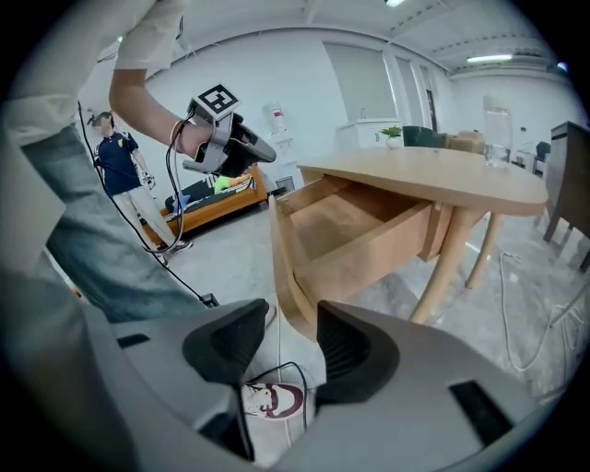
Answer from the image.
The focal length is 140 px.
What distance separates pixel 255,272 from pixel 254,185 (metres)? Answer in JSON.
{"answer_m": 1.01}
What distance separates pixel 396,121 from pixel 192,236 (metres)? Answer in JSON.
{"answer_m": 3.56}
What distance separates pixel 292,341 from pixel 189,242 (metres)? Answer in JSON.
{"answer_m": 1.61}
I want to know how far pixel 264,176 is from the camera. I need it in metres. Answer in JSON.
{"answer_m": 2.05}
